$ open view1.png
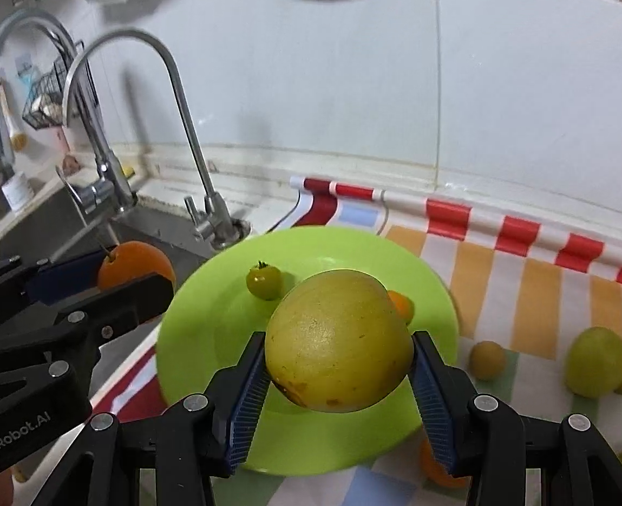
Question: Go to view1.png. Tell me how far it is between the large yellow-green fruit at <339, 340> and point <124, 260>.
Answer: Approximately 110 mm

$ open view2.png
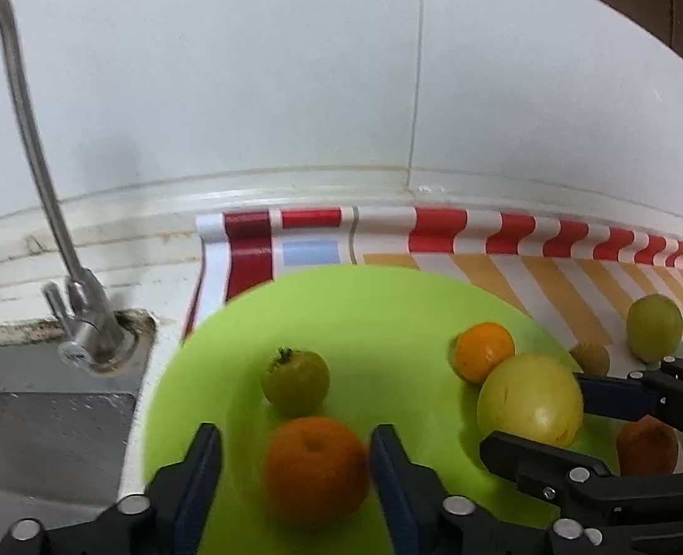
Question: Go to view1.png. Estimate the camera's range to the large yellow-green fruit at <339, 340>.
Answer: Approximately 94 mm

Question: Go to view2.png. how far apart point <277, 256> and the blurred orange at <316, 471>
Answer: Approximately 190 mm

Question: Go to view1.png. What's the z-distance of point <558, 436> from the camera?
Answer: Approximately 57 mm

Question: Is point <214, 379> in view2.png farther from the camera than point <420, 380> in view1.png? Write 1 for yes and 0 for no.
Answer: 1

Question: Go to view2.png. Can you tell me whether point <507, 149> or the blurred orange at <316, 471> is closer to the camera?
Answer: The blurred orange at <316, 471>

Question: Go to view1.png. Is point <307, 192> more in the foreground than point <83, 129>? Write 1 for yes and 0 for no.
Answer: 1

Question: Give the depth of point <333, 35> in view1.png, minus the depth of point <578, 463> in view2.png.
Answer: 163 mm

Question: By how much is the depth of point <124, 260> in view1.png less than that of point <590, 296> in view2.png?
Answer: 130 mm

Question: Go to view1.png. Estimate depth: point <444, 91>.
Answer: Approximately 241 mm

